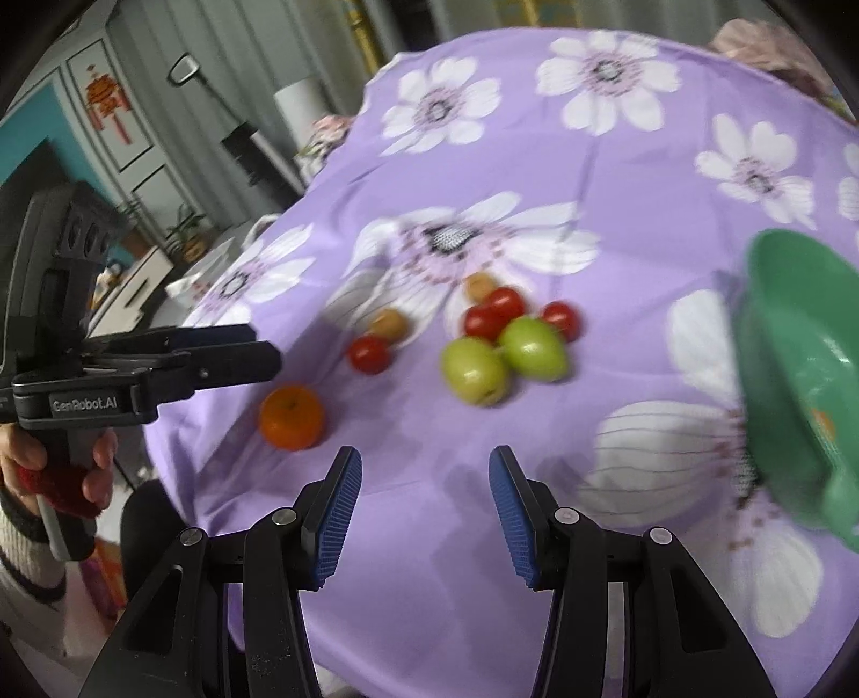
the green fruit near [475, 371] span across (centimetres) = 3.3
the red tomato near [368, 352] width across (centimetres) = 2.9
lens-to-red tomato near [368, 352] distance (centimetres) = 22.3
